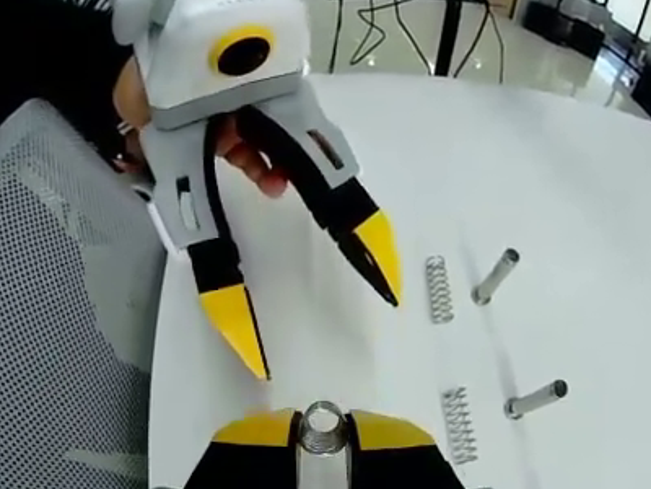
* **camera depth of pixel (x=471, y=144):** 404 millimeters
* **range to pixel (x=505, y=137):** 421 millimeters
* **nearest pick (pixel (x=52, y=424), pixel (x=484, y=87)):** Pixel (x=52, y=424)
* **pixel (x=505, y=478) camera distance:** 169 millimeters
